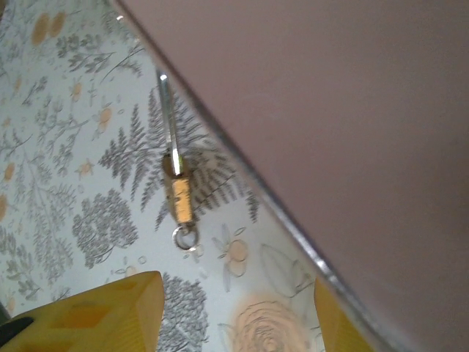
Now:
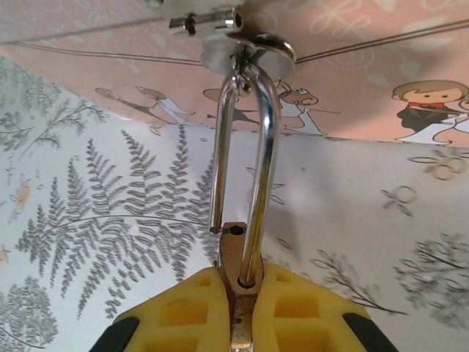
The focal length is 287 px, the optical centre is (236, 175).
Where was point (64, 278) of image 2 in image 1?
[143, 195]
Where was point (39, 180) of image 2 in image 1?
[121, 104]
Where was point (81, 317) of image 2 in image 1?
[158, 229]
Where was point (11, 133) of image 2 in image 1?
[92, 56]
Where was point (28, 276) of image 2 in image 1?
[111, 189]
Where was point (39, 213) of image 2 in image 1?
[120, 136]
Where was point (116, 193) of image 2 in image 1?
[196, 127]
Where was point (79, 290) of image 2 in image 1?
[157, 207]
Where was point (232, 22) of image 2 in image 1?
moved
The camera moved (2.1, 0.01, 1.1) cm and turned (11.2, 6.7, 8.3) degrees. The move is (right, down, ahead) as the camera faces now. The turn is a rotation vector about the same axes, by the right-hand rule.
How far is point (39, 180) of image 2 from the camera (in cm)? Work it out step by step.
Match in image 1: (121, 104)
Lens distortion: small
Without the rotation = (121, 104) rotated by (-11.2, -6.7, -8.3) degrees = (78, 179)
Parallax in x = 78 - 39 = 39 px
Pixels from centre = 78 - 236 = -158 px
Depth = (focal length * move right - pixels from centre * move ahead) / parallax = (287 * 2.1 - (-158) * 1.1) / 39 = (602.7 - (-173.8)) / 39 = 776.5 / 39 = 19.9 cm
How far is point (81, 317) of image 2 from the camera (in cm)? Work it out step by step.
Match in image 1: (158, 229)
Lens distortion: small
Without the rotation = (158, 229) rotated by (-11.2, -6.7, -8.3) degrees = (128, 308)
Parallax in x = 128 - 81 = 47 px
Pixels from centre = 128 - 236 = -108 px
Depth = (focal length * move right - pixels from centre * move ahead) / parallax = (287 * 2.1 - (-108) * 1.1) / 47 = (602.7 - (-118.8)) / 47 = 721.5 / 47 = 15.4 cm
